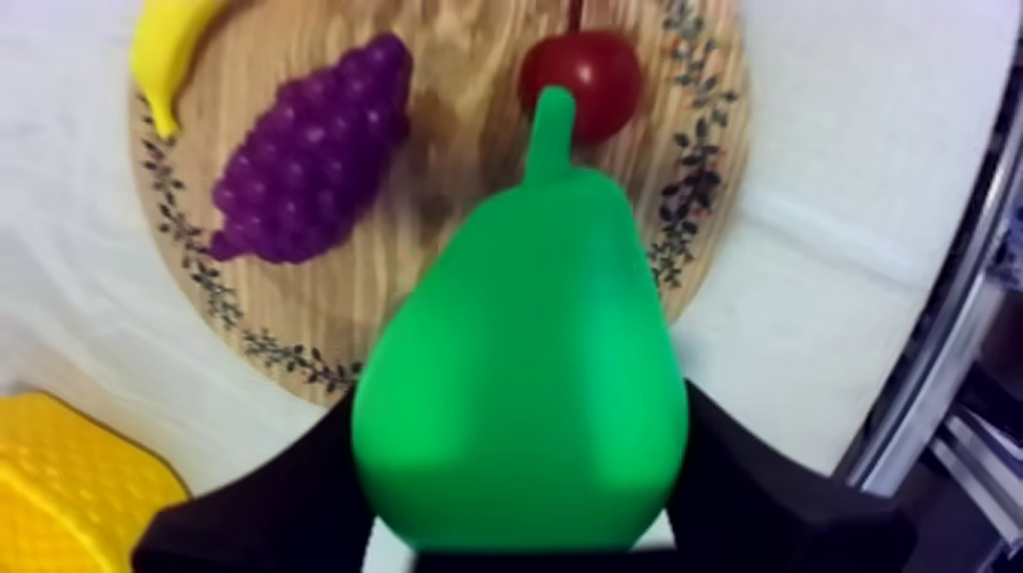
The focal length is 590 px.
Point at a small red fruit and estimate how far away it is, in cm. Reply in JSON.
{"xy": [583, 63], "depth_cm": 21.9}
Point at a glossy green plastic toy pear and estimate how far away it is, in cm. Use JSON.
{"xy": [471, 453], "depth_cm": 9.3}
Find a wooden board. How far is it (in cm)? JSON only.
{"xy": [300, 314], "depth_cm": 31.1}
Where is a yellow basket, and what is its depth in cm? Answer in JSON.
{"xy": [87, 488], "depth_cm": 29.6}
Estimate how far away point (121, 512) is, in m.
0.301
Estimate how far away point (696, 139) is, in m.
0.258
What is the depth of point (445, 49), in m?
0.263
